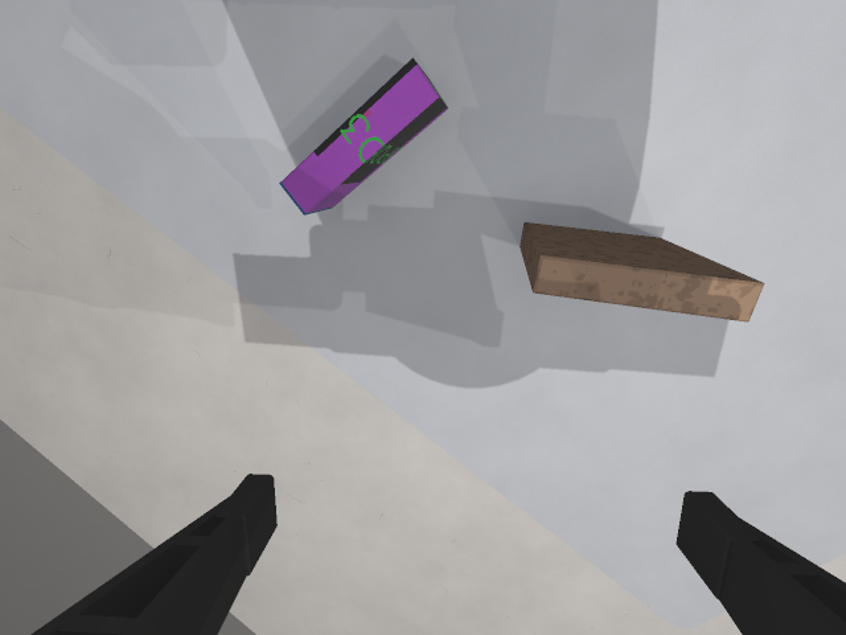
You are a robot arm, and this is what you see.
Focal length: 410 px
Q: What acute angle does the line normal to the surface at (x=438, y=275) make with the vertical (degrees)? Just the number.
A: 0
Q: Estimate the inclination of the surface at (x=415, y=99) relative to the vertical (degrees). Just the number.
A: 90
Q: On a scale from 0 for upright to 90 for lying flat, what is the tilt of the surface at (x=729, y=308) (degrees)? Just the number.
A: 90
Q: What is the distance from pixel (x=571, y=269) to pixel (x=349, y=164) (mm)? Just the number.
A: 99
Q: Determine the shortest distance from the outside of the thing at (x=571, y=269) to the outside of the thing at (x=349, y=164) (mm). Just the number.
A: 62
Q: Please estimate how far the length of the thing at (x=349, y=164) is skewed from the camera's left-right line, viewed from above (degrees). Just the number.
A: 37
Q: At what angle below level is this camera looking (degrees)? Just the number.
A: 68
